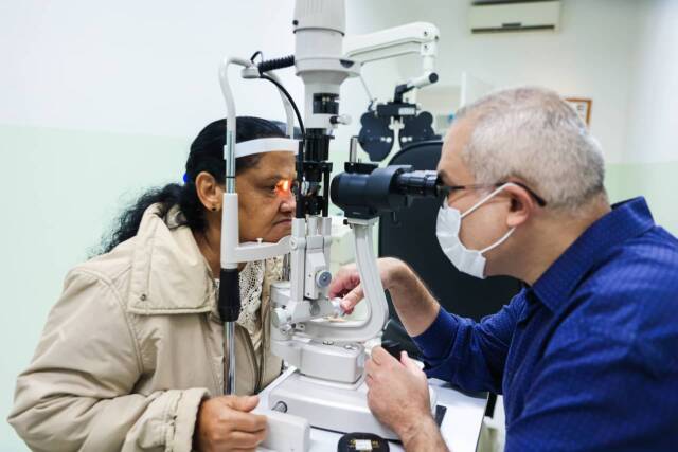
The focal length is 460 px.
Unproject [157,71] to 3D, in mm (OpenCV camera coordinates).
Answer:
(-650, -554, 1650)

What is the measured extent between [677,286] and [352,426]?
673 millimetres

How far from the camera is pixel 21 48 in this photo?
121 cm

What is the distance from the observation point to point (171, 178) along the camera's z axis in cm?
185

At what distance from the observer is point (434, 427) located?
948mm

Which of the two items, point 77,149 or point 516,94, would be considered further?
point 77,149

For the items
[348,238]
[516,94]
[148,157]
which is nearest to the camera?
[516,94]

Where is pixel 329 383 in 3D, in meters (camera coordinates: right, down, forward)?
(-0.02, 0.37, 1.08)

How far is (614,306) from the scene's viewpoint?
2.25ft

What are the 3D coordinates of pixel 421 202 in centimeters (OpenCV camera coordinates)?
(31, -9, 174)

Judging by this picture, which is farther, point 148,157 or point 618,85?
point 618,85

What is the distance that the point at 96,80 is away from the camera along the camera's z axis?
4.68ft

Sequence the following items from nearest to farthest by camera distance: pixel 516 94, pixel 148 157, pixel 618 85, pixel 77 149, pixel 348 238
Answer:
1. pixel 516 94
2. pixel 77 149
3. pixel 148 157
4. pixel 348 238
5. pixel 618 85

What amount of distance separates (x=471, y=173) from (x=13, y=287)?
125cm

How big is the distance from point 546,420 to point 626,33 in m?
5.27

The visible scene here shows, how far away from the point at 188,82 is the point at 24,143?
69cm

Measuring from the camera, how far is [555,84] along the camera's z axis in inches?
194

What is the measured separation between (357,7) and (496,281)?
271cm

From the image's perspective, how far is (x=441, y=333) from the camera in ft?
4.01

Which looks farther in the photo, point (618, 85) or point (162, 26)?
point (618, 85)

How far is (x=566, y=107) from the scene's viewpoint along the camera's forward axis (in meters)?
0.83

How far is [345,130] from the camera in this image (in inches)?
144

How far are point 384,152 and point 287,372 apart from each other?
78.4 inches
